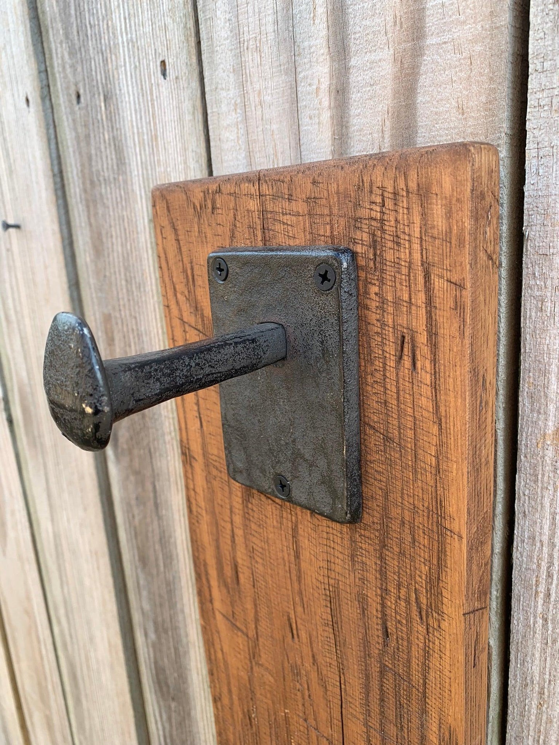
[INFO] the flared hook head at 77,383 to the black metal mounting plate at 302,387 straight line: 78 millimeters
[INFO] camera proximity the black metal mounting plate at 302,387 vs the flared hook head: the flared hook head
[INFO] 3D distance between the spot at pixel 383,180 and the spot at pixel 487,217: 33 millimeters
